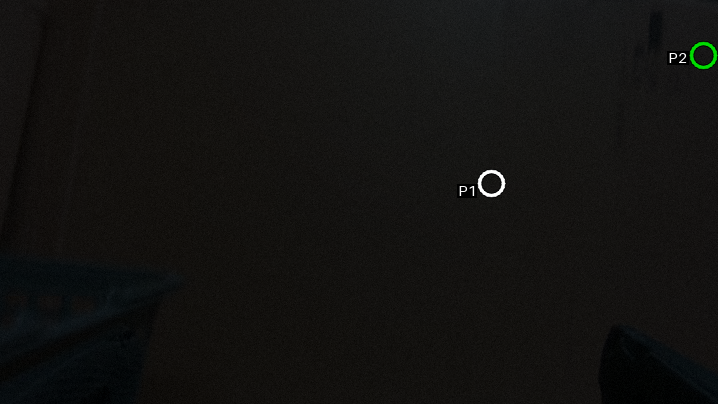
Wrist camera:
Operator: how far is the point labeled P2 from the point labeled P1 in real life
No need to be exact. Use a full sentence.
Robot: The point labeled P1 and the point labeled P2 are 39 cm apart.
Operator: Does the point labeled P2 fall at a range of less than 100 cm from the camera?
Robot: Yes.
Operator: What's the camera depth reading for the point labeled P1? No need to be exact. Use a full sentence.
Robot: The distance from the camera to the point labeled P1 is 65 cm.
